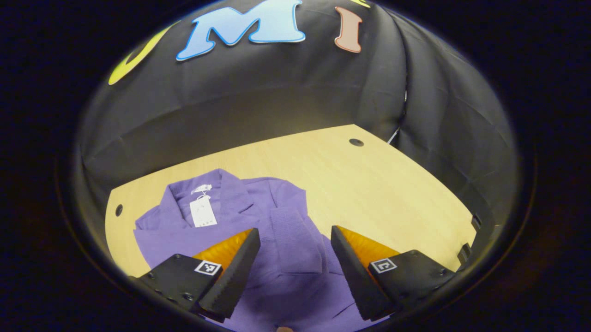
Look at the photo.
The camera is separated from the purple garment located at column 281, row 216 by 24.5 centimetres.
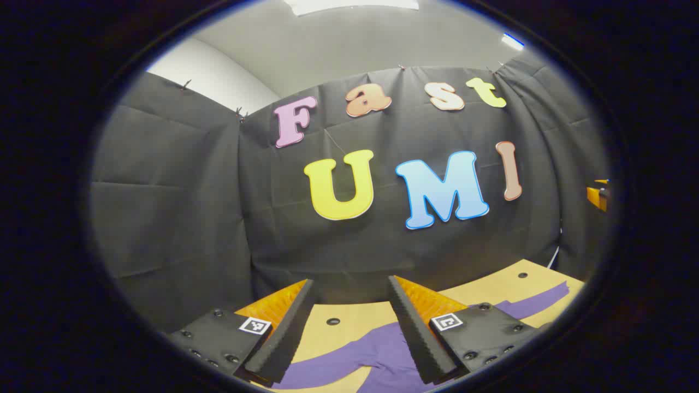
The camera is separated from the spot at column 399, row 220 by 66.6 centimetres.
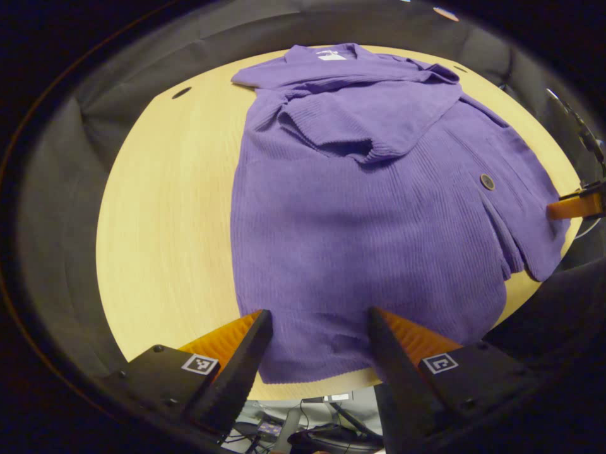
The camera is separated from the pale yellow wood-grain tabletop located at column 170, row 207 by 19.2 centimetres.
